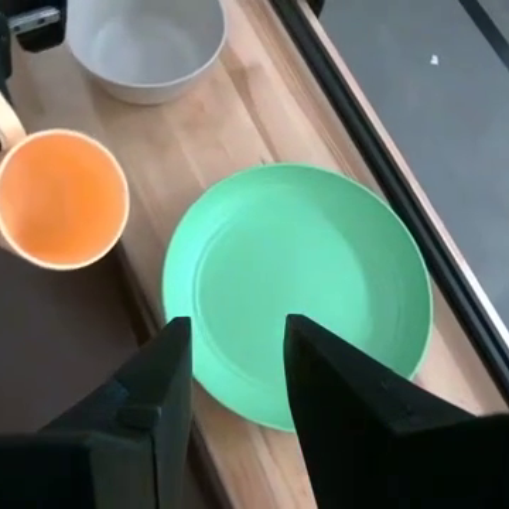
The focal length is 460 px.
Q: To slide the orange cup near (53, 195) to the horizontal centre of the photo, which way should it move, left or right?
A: right
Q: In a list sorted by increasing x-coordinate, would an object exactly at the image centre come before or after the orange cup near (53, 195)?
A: after
